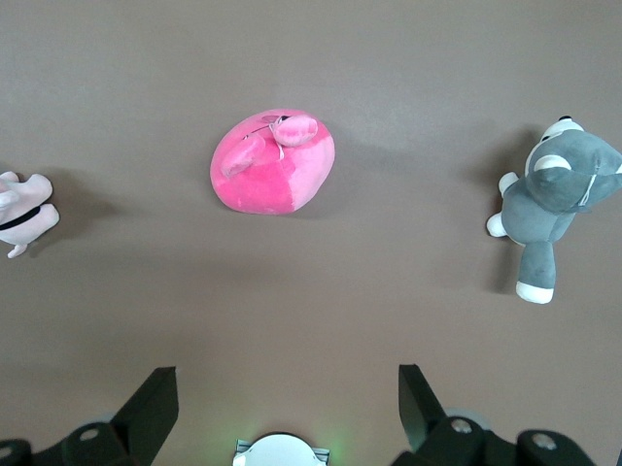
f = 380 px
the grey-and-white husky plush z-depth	52 centimeters
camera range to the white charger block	Not in the image
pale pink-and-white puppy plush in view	1
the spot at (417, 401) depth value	12 centimeters
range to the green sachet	Not found
